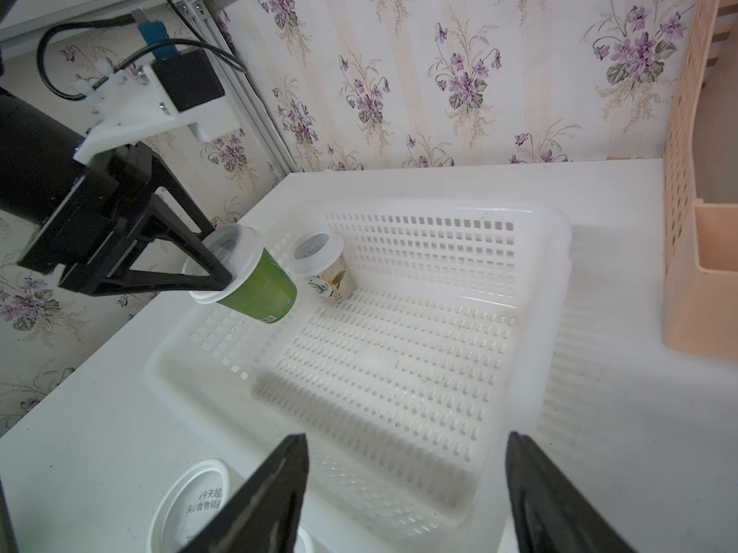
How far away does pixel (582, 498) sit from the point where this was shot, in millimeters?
The camera is 64 millimeters from pixel (582, 498).

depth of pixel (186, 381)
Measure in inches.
Approximately 12.3 inches.

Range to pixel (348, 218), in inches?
16.0 inches.

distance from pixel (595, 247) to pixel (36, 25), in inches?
My estimate is 33.3 inches.

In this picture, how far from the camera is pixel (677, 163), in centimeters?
About 28.9 centimeters.

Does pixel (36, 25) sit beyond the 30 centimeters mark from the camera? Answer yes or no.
Yes

